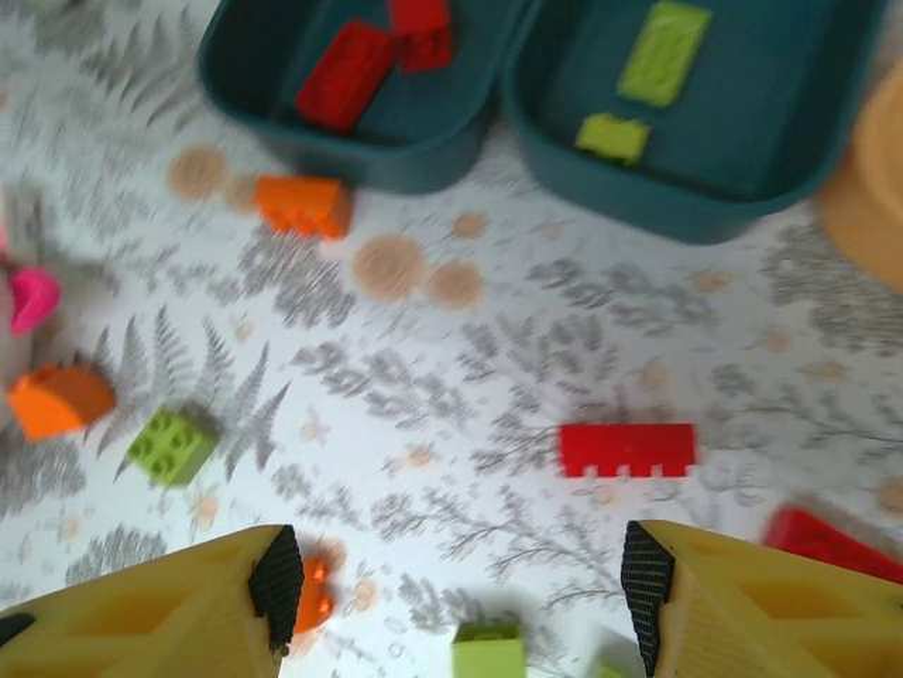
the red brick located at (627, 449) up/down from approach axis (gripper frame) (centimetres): down 8.3
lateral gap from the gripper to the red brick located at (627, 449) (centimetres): right 8.0
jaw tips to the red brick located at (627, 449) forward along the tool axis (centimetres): 14.0
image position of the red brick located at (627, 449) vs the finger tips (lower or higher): higher
